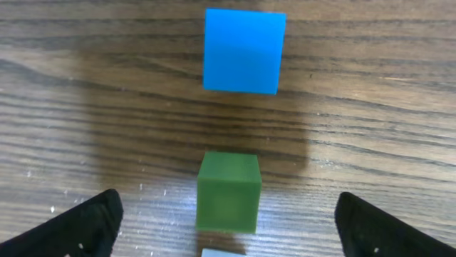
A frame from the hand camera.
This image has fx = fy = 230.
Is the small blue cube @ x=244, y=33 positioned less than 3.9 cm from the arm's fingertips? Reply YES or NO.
NO
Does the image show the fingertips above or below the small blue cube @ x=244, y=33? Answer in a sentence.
In the image, the fingertips are below the small blue cube @ x=244, y=33.
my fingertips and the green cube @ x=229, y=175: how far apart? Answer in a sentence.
Measured from the fingertips, the green cube @ x=229, y=175 is 13 mm away.
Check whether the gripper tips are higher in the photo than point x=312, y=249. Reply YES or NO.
YES.
